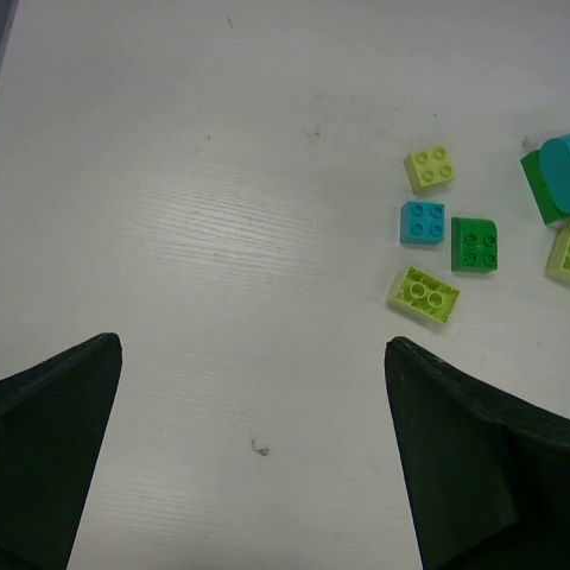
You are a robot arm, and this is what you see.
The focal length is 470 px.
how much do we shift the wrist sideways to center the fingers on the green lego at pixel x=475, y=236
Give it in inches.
right 6.9 in

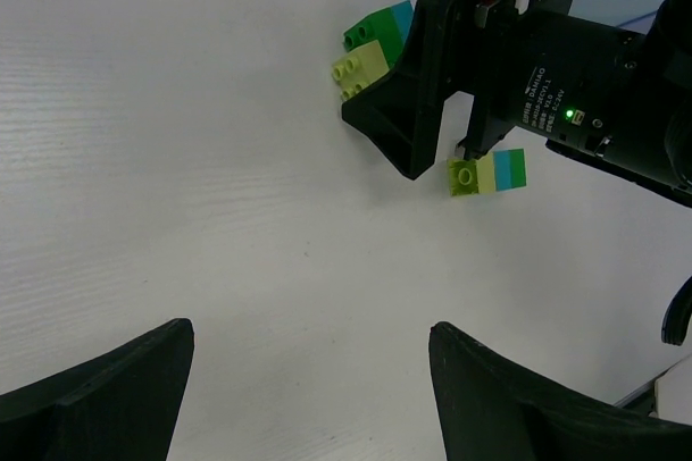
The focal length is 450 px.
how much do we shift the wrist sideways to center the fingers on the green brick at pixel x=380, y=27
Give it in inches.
right 1.6 in

